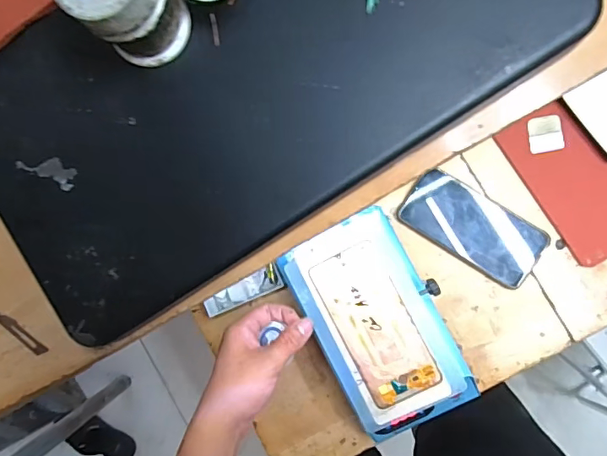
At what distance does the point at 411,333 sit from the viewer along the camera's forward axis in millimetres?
467

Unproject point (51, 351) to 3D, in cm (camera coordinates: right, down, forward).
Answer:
(-12.4, 6.1, 22.9)

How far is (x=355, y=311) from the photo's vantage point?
0.47 meters

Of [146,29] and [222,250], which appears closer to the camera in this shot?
[146,29]

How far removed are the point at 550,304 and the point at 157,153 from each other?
0.53 metres

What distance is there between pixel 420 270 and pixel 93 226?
465 millimetres

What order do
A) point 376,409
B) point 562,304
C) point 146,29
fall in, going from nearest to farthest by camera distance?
point 146,29, point 376,409, point 562,304

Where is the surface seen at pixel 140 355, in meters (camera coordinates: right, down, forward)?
(-0.480, 0.378, 1.383)

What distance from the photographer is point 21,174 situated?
0.21 m

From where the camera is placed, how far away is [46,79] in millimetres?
209

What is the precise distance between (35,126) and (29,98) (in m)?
0.01

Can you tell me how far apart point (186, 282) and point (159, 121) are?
0.228 ft

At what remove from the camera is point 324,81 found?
19.6cm

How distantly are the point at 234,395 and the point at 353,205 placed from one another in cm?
27.1

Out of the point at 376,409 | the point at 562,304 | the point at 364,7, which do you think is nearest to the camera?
the point at 364,7

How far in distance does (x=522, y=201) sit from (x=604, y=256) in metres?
0.11

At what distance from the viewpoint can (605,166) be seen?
0.57 m

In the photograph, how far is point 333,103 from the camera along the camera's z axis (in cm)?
19.8

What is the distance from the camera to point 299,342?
0.46 metres

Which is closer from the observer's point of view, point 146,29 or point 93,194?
point 146,29

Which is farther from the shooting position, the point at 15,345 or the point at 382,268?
the point at 382,268

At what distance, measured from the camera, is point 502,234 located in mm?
590

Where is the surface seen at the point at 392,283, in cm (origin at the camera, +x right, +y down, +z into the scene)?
(8.7, 5.5, 47.1)
